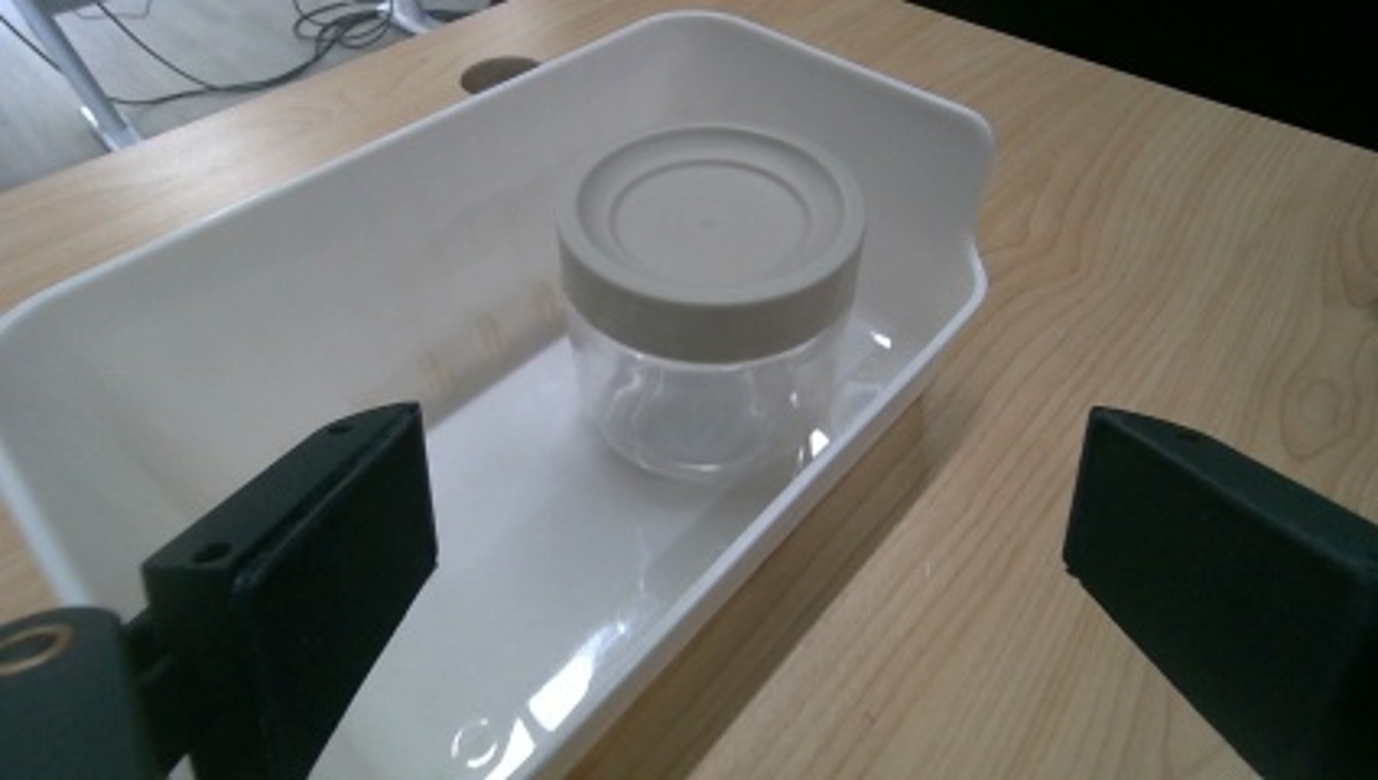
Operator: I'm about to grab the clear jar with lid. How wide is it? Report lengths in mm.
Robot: 70mm
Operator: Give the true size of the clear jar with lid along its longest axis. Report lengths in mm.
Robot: 104mm
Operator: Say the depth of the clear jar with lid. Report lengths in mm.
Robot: 172mm
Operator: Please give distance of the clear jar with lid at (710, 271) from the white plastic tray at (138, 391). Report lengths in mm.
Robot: 147mm
